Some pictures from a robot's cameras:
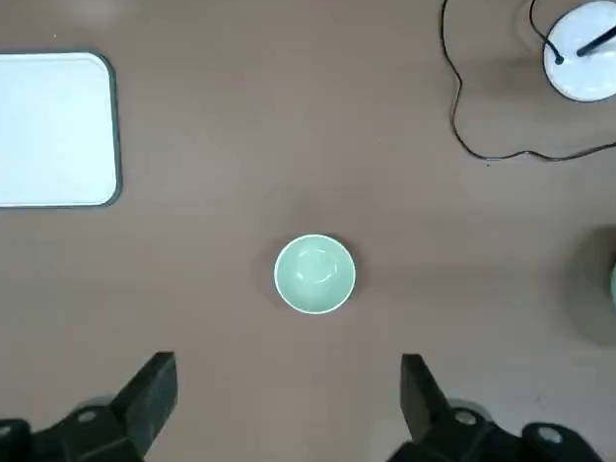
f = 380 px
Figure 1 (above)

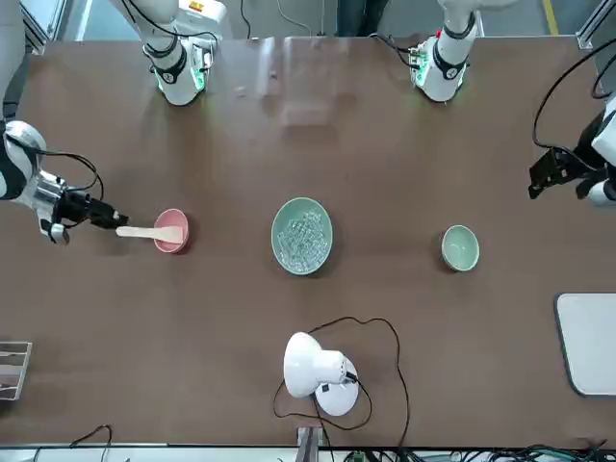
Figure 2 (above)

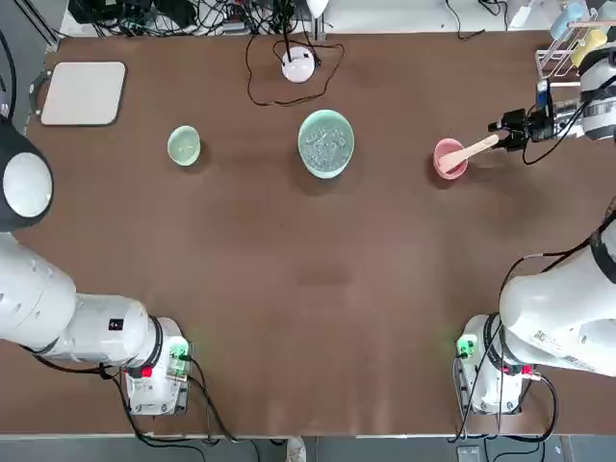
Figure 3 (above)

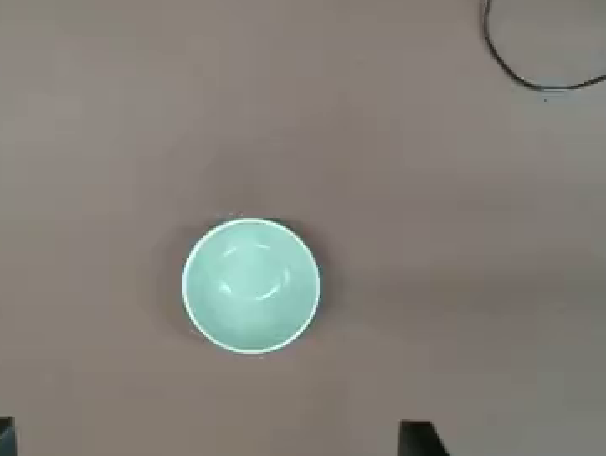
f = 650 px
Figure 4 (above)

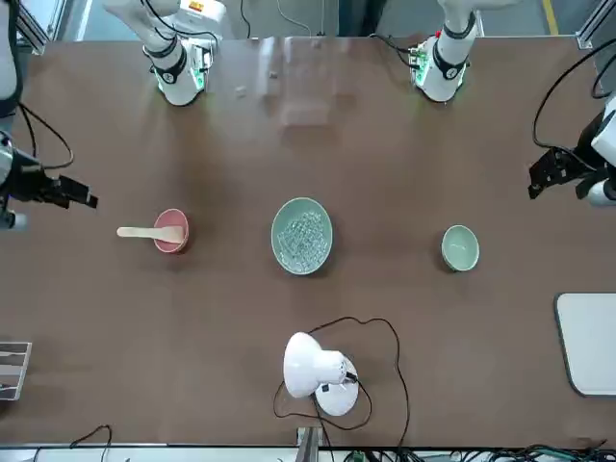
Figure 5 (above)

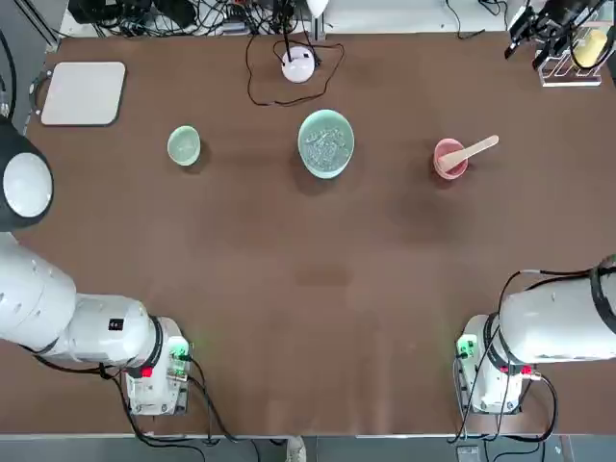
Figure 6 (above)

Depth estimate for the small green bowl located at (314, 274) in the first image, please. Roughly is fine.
around 611 millimetres
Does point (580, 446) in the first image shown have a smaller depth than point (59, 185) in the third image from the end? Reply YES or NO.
YES
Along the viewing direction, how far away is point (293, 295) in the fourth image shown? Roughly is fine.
around 603 millimetres
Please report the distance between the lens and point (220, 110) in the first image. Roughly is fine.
around 608 millimetres
